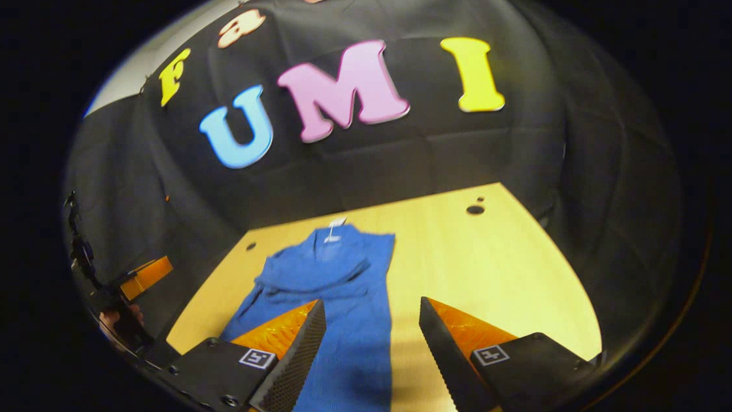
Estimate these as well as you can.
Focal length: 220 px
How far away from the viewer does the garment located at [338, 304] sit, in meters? 0.365 meters
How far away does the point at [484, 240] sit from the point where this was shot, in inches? 16.5 inches
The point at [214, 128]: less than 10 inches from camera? nope
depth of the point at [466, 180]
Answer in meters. 0.656 meters
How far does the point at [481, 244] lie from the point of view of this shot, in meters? 0.408 meters
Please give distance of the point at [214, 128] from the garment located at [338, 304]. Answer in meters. 0.844 meters
